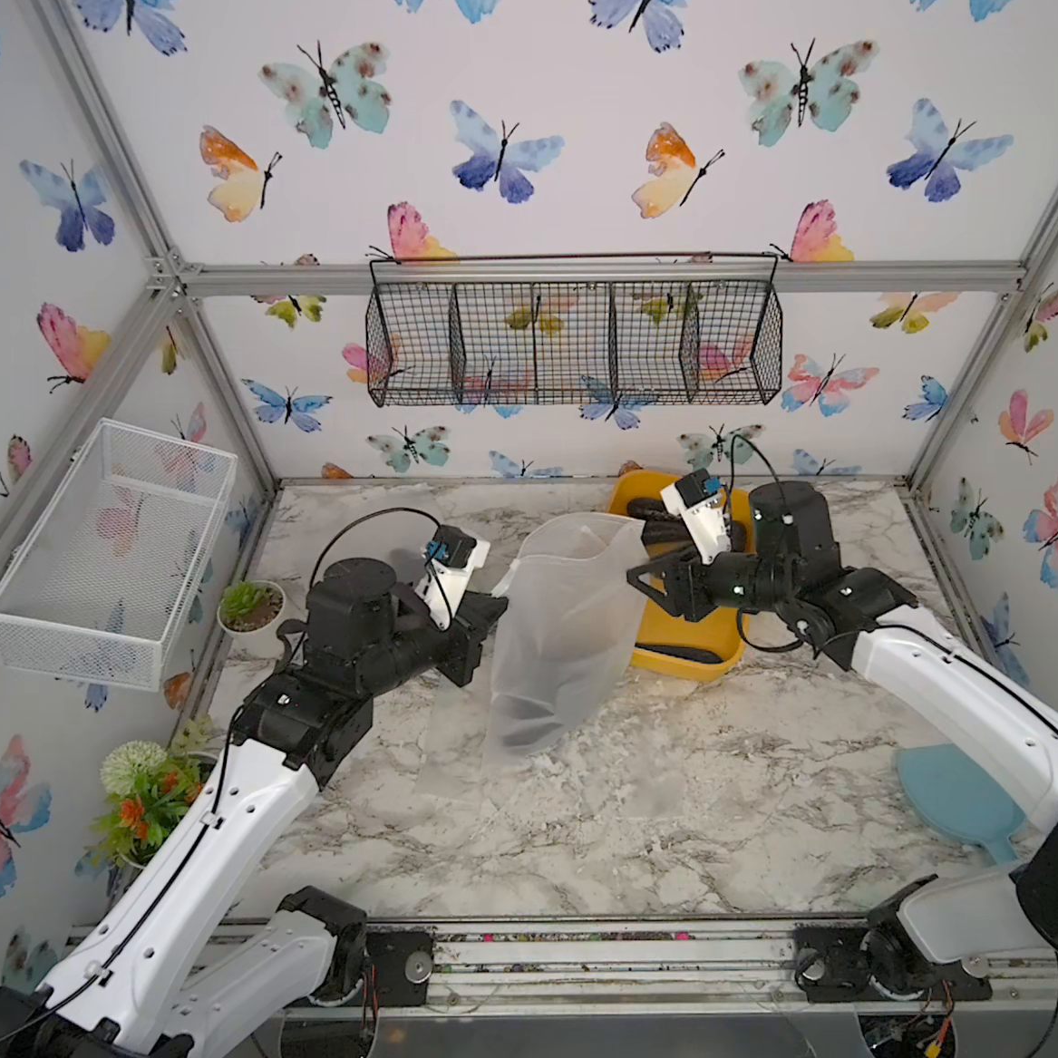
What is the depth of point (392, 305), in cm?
96.2
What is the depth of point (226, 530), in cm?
116.9
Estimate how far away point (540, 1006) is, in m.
0.735
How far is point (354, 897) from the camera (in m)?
0.811
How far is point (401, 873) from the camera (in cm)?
82.1
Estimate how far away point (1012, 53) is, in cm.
76.0
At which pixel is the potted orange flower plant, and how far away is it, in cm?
(147, 791), 69.7 cm
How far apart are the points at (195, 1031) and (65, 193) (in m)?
0.865
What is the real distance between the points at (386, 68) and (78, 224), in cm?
40.7
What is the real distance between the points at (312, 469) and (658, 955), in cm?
95.5
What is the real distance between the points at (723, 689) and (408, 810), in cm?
45.7
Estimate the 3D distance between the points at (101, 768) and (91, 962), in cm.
39.9
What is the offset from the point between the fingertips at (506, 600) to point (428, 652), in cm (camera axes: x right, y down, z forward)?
-6.3, 3.9, -10.1
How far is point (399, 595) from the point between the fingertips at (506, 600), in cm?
17.9
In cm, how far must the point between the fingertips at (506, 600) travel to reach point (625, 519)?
18.2
